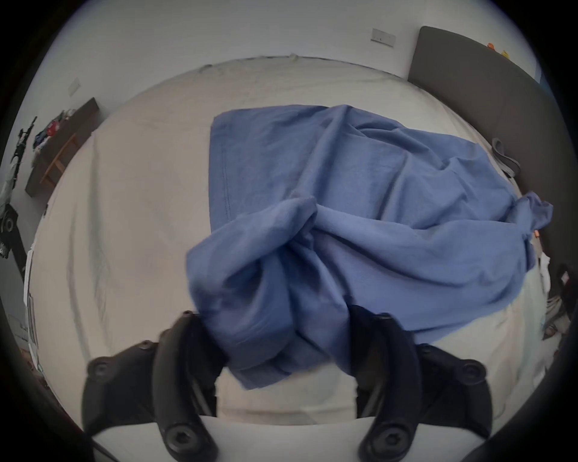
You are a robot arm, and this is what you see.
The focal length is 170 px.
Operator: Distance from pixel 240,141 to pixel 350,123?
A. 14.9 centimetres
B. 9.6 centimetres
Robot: A. 14.9 centimetres
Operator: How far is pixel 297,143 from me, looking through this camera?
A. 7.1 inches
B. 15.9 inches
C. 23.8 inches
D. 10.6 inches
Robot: A. 7.1 inches
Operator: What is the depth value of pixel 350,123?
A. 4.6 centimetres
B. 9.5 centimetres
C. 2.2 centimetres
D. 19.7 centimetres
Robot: D. 19.7 centimetres
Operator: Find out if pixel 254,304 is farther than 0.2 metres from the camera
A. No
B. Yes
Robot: A. No
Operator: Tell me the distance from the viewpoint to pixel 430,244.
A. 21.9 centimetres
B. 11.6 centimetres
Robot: B. 11.6 centimetres
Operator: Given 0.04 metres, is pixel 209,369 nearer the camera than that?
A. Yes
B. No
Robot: B. No
